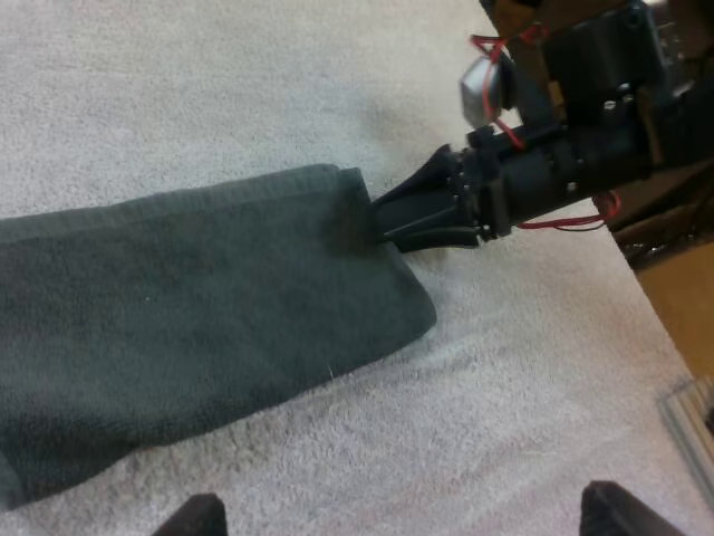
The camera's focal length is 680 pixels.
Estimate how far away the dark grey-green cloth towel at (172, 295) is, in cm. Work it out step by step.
True span ≈ 12.1 cm
Edge pixels: (135, 201), (224, 424)
Span in the image = √((224 − 135)² + (424 − 201)²) = 240 px
Depth = focal length × true span ÷ span in the image = 680 × 12.1 ÷ 240 = 34.3 cm
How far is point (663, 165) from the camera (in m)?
0.369
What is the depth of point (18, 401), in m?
0.274
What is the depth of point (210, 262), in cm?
35.5
